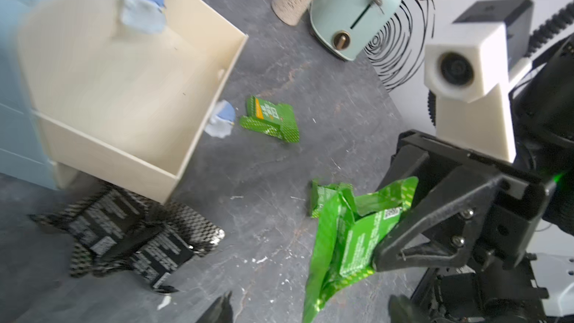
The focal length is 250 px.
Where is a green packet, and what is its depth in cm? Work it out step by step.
Pixel: (269, 118)
Edge pixels: (246, 109), (297, 126)
Size in pixels = √((297 − 246)² + (126 − 109)²) = 54 px
Real size ≈ 7.9 cm
Depth = focal length × real size / size in pixels = 250 × 7.9 / 54 = 36.6 cm
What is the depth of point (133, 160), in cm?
15.1
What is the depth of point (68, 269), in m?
0.190
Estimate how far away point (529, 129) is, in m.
0.187
